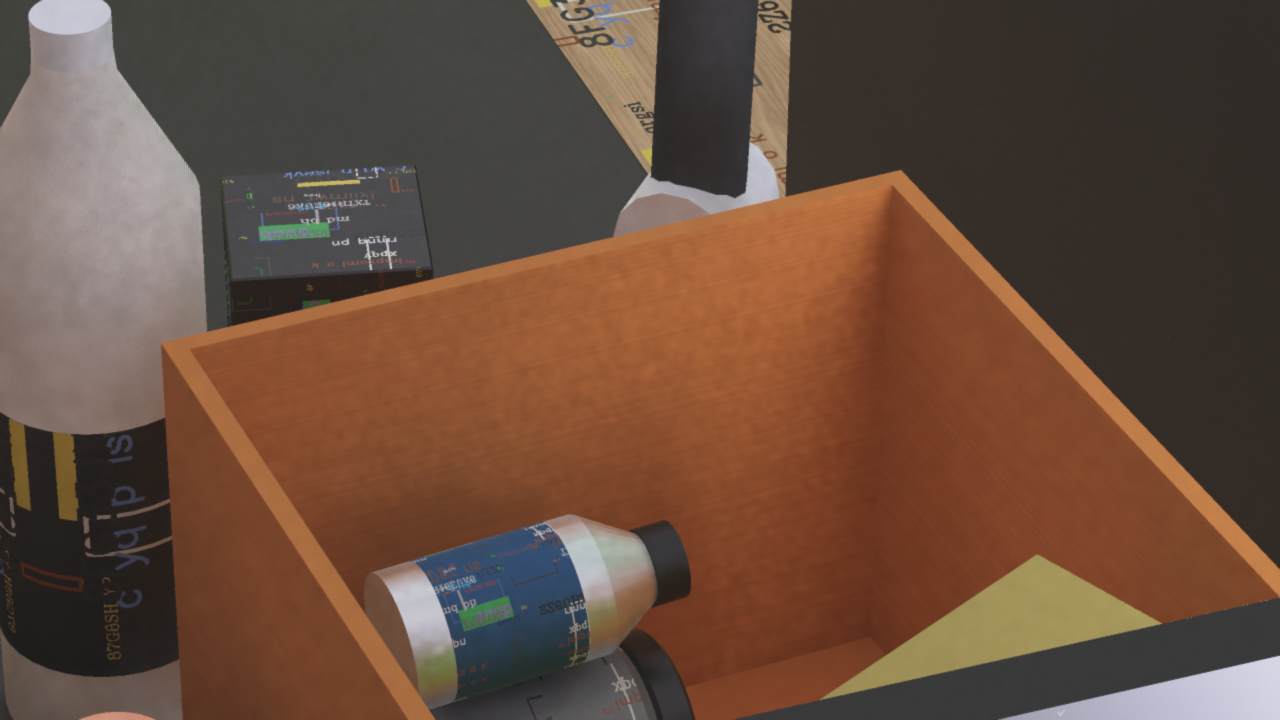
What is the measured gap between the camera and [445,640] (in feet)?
5.39

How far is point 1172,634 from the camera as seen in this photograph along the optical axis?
1.06 meters

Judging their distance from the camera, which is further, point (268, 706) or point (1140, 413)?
point (1140, 413)

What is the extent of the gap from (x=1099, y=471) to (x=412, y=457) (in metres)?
0.26

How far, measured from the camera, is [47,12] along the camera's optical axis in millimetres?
1675

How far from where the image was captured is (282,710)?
161.9 cm

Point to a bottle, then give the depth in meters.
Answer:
(522, 603), 1.654 meters

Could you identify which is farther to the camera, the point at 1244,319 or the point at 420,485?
the point at 1244,319

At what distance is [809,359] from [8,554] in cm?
31.9

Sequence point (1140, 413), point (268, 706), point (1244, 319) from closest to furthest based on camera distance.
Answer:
point (268, 706)
point (1244, 319)
point (1140, 413)

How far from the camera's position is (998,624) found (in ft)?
5.14

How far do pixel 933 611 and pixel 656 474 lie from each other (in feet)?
0.41

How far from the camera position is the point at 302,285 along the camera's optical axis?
1748 millimetres

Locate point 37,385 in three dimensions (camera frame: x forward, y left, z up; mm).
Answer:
(1716, 225, -10)

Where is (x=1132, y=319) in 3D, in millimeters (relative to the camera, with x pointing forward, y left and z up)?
(2507, -269, 22)

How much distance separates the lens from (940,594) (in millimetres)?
1800

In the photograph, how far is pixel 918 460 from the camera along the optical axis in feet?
5.88

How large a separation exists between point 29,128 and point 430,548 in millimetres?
224
